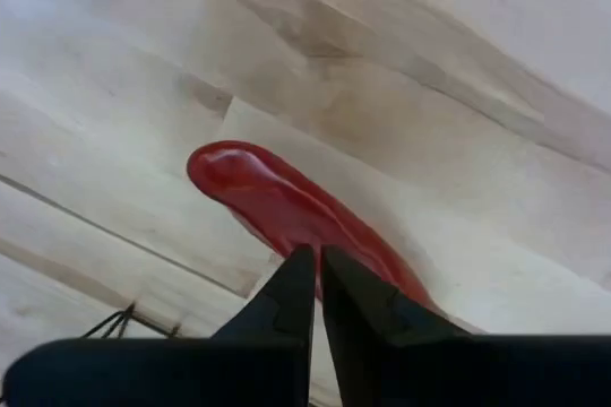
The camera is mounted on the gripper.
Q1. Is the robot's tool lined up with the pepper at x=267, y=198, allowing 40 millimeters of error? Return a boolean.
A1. True

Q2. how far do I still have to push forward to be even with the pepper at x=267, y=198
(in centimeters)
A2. I'd say 3.0 centimeters.

